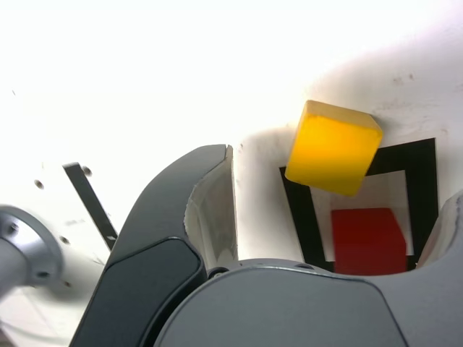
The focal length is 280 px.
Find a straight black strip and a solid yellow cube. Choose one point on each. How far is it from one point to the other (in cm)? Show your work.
Straight black strip: pixel (74, 173), depth ≈ 25.6 cm
Solid yellow cube: pixel (338, 139), depth ≈ 14.6 cm
Gap across the image ≈ 19.8 cm
Depth gap = 25.6 - 14.6 = 11.0 cm
Distance = √(gap across the image² + depth gap²) = √(19.8² + 11.0²) = 22.7 cm
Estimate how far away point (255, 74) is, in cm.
18.2
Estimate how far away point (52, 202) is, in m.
0.28
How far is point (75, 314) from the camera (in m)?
0.36
